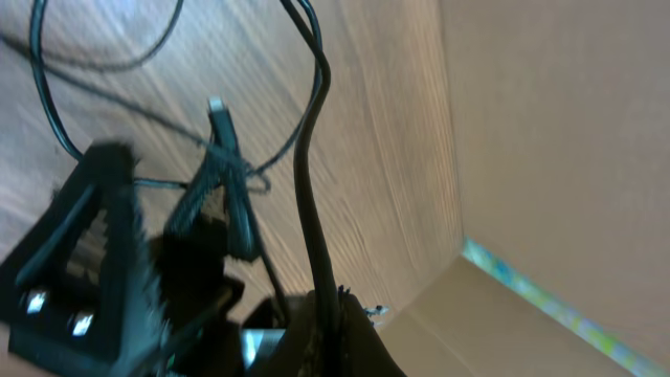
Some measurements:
Report the depth value at the spot at pixel <281, 233>. [inches] A rough figure will do. Write numbers in words. Twenty inches.
Is the spot at pixel <474, 189> less than 70 inches out from the lens? True or false? True.
I'm trying to tell which is farther from the camera, the spot at pixel <498, 34> or the spot at pixel <450, 307>. The spot at pixel <450, 307>.
What is the Euclidean distance between the spot at pixel <574, 337> and the spot at pixel <450, 307> in inches? A rough figure will do. Write numbers in words. Ten inches.
